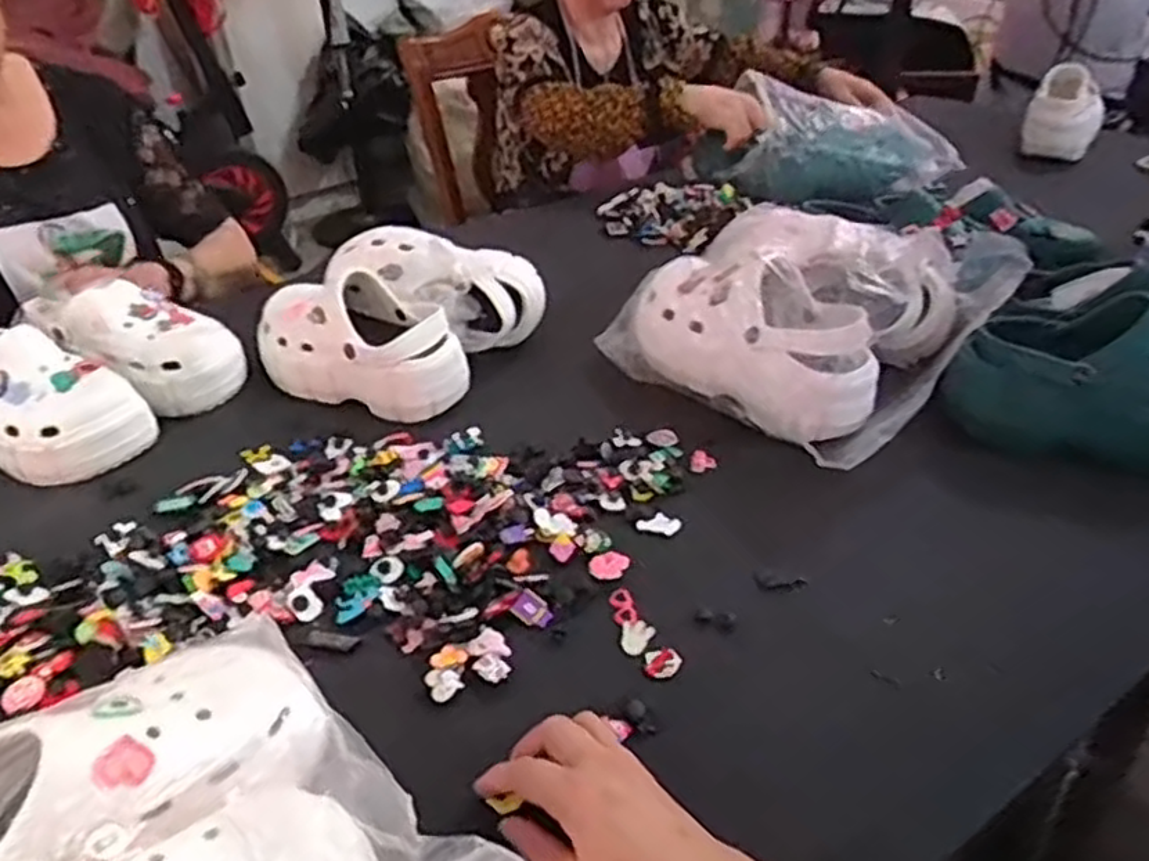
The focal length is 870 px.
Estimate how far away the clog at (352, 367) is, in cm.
88.1
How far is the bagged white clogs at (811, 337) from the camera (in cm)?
87.1
